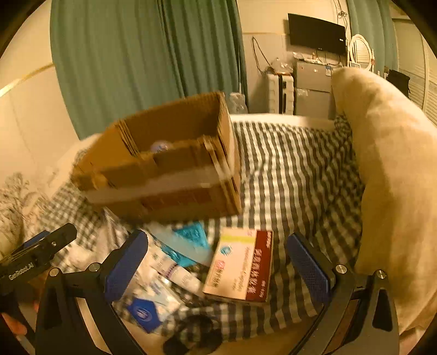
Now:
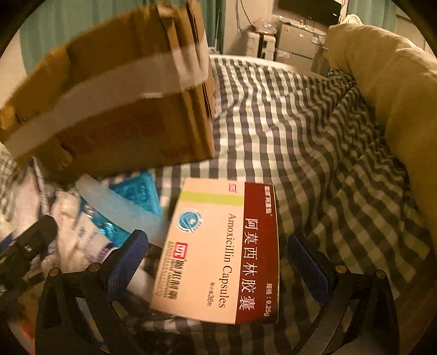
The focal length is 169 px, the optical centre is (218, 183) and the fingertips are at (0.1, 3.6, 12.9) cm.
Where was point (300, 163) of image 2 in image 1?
[297, 213]
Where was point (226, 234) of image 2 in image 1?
[244, 257]
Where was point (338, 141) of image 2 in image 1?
[324, 195]
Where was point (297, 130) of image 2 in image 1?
[298, 188]
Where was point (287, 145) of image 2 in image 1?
[290, 201]
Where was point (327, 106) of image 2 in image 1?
[325, 162]
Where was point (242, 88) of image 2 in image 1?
[261, 156]
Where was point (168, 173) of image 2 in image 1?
[212, 223]
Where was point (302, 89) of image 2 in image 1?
[306, 149]
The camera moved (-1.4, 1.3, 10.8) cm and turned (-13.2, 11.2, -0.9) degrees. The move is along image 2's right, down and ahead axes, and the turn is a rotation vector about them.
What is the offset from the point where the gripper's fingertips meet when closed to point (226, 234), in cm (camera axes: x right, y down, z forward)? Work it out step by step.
In image 1: (244, 257)
Lens distortion: too large to triangulate
Depth ≈ 10.3 cm
Right of the camera = (x - centre x) · depth / focal length = (226 - 218) · 10.3 / 169 = 0.5 cm
Down from the camera = (y - centre y) · depth / focal length = (234 - 183) · 10.3 / 169 = 3.1 cm
From the fingertips = (right, down, depth) - fingertips = (0.5, 3.1, 10.3) - (0.1, 3.6, 12.9) = (0.4, -0.5, -2.6) cm
Would closing now pinch that exact spot? maybe
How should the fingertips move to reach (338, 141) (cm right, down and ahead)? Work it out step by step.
In image 1: (324, 195)
Lens distortion: too large to triangulate
Depth ≈ 15.7 cm
Right of the camera ≈ 14.1 cm
Down from the camera ≈ -5.0 cm
From the fingertips = (right, down, depth) - fingertips = (14.1, -5.0, 15.7) - (0.1, 3.6, 12.9) = (14.0, -8.6, 2.8) cm
Would closing now pinch that exact spot? no
